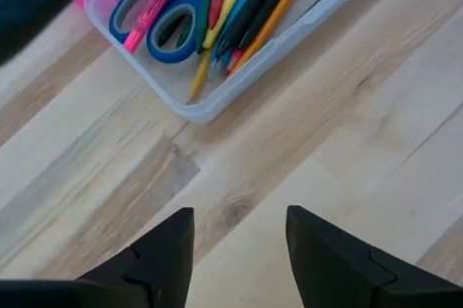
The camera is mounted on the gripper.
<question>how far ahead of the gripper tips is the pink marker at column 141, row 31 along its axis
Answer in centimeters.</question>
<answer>around 14.9 cm</answer>
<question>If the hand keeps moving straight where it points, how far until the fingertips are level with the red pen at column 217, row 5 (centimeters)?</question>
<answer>around 14.9 cm</answer>
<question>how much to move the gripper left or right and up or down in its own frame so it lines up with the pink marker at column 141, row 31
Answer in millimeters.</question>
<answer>left: 61 mm and up: 68 mm</answer>
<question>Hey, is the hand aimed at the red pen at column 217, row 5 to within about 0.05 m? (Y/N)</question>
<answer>N</answer>
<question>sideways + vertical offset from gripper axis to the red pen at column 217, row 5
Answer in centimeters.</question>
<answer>left: 0.7 cm and up: 8.5 cm</answer>
